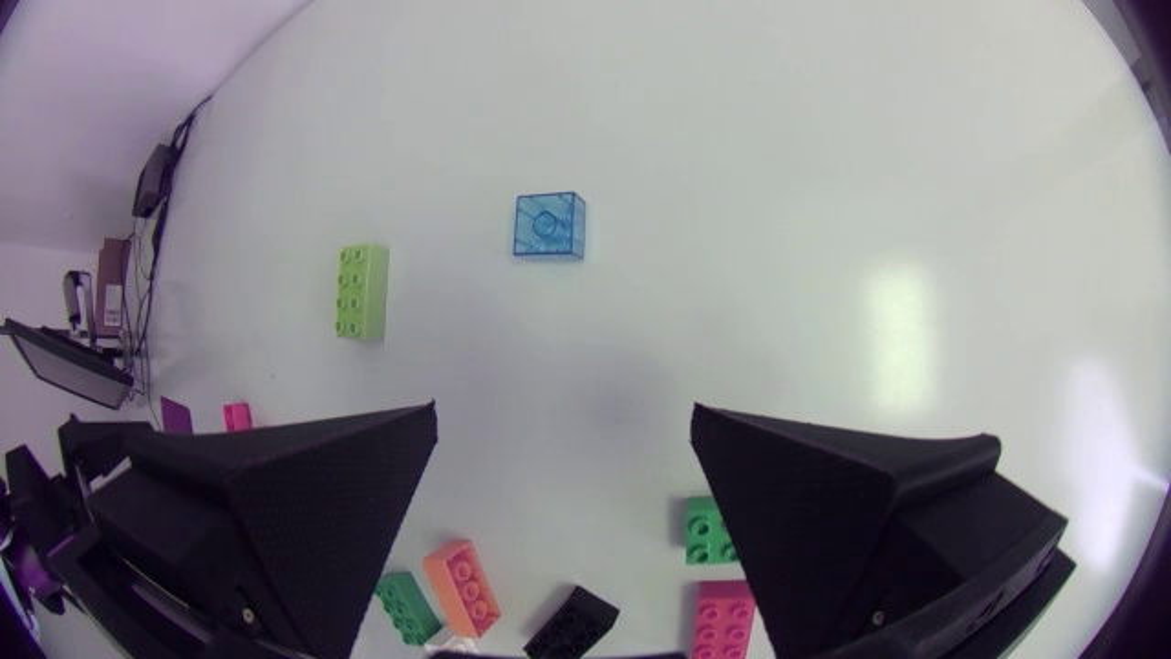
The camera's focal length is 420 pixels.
Q: Exceeds 5cm in width: the small blue brick?
A: Nope
